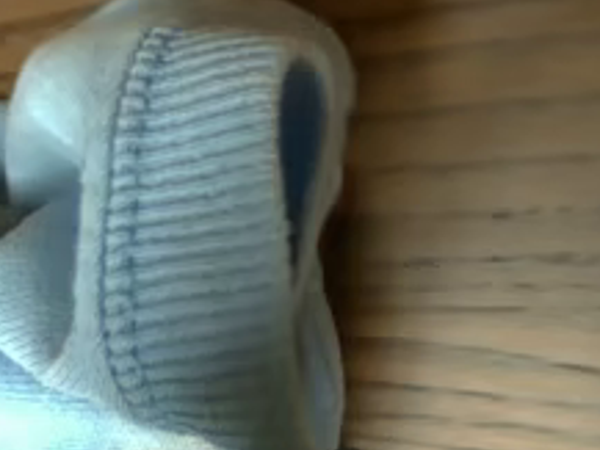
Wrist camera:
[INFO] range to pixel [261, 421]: 10.1 cm
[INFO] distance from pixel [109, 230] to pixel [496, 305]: 7.1 cm
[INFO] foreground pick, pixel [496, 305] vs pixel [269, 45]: pixel [269, 45]
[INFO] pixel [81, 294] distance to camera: 10.6 cm
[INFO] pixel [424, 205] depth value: 14.3 cm
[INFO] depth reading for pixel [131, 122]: 10.3 cm
